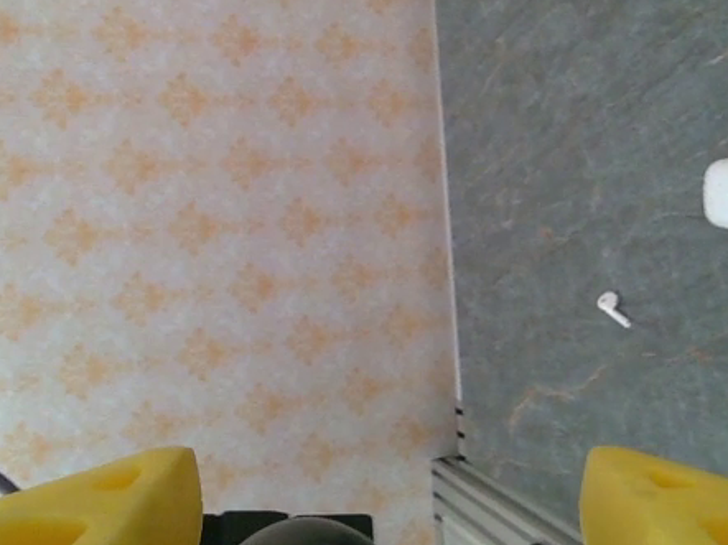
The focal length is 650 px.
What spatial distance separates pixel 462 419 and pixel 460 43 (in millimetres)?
441

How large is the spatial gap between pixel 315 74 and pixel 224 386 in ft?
1.254

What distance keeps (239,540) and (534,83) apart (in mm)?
506

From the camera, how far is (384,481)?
83.4cm

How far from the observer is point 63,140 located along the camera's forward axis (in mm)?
671

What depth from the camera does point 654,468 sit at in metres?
0.083

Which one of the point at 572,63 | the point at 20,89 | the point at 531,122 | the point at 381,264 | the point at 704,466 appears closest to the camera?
the point at 704,466

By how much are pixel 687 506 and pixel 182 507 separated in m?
0.062

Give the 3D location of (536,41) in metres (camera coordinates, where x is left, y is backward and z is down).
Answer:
(-0.158, -0.571, -0.211)

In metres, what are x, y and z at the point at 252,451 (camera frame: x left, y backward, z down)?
(0.129, -0.768, 0.208)

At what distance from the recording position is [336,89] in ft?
2.560

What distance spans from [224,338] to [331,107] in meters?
0.303

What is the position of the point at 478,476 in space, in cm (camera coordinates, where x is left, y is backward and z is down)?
(-13.5, -76.7, 23.9)

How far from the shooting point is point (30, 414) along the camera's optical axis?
67.8cm

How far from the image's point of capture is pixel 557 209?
0.571 metres

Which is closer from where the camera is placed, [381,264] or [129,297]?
[129,297]

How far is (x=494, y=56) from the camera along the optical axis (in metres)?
0.631

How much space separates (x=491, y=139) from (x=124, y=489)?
61.8 centimetres

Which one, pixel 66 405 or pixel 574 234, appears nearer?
pixel 574 234

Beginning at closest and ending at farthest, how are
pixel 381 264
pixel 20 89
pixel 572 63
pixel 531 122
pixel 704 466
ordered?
pixel 704 466
pixel 572 63
pixel 531 122
pixel 20 89
pixel 381 264

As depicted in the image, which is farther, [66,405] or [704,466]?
[66,405]

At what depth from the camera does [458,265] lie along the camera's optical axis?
0.742 meters

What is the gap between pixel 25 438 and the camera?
0.677 m
